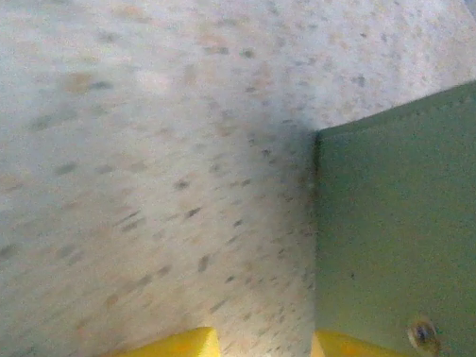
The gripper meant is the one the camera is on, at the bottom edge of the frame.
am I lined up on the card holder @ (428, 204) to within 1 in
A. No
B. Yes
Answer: A
